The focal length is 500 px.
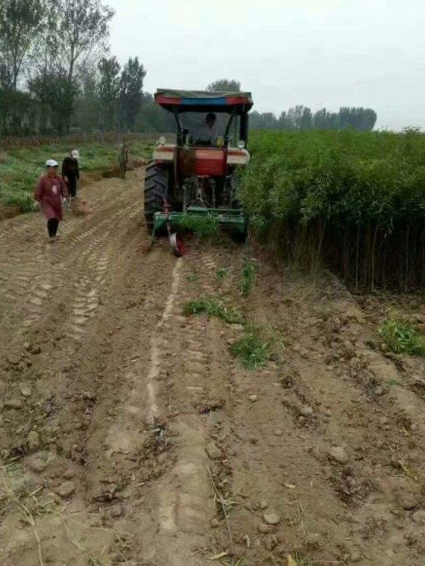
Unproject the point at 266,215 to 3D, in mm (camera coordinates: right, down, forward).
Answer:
(644, -805, 5938)

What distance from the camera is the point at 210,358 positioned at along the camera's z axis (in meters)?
3.96

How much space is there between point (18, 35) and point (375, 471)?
3303 cm

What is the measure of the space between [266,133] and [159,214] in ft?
20.7

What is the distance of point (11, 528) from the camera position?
7.85ft

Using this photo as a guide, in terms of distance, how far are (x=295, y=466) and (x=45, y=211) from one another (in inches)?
226

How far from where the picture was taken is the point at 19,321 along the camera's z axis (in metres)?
4.55

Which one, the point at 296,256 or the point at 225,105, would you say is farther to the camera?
the point at 225,105

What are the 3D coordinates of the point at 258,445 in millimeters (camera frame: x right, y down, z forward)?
(279, 981, 2978)

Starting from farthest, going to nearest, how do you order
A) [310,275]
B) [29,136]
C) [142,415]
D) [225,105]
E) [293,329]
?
[29,136] → [225,105] → [310,275] → [293,329] → [142,415]

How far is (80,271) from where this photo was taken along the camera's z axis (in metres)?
6.18

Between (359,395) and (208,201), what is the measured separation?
5.11 metres

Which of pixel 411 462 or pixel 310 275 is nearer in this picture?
pixel 411 462

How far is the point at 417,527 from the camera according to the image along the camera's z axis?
96.4 inches

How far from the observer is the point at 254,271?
5.65m

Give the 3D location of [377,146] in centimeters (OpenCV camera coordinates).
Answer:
(212, -175, 639)

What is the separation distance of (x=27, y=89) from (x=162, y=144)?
25.8m

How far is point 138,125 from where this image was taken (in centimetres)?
4475

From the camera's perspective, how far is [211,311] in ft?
15.7

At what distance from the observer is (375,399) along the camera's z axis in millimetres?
3501

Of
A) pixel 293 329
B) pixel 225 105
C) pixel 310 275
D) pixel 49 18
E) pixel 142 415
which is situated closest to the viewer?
pixel 142 415

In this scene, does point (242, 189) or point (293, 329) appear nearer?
point (293, 329)

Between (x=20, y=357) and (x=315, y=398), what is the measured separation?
7.51ft
